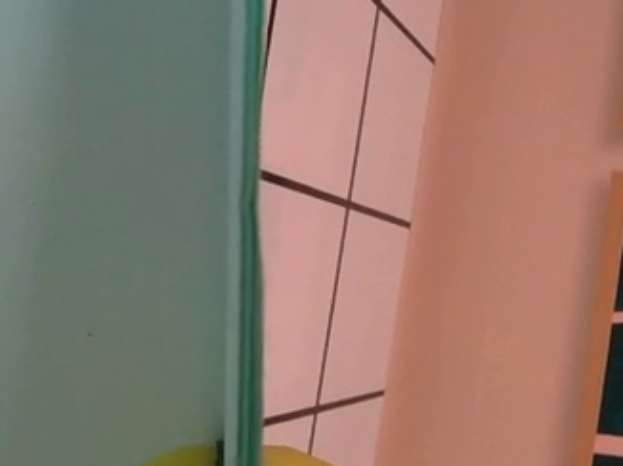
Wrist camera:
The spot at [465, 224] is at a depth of 49 centimetres.
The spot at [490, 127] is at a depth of 49 centimetres.
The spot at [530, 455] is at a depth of 46 centimetres.
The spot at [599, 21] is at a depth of 47 centimetres.
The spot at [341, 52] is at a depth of 34 centimetres.
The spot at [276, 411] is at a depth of 32 centimetres.
